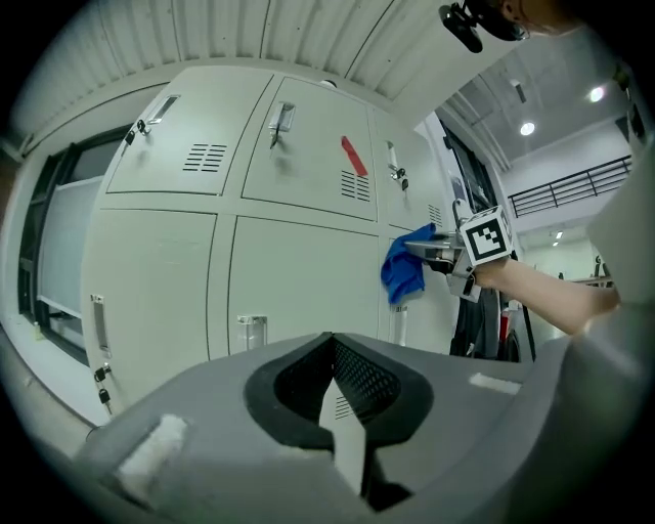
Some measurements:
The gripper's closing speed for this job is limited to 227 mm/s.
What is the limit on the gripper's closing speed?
The gripper's closing speed is limited to 227 mm/s.
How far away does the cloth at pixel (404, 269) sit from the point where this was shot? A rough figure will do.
About 30 cm.
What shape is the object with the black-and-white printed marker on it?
A cube
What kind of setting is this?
Indoors, beside a bank of metal lockers
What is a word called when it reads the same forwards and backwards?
A word that reads the same in both directions is called a palindrome.
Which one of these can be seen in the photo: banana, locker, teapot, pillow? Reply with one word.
Locker
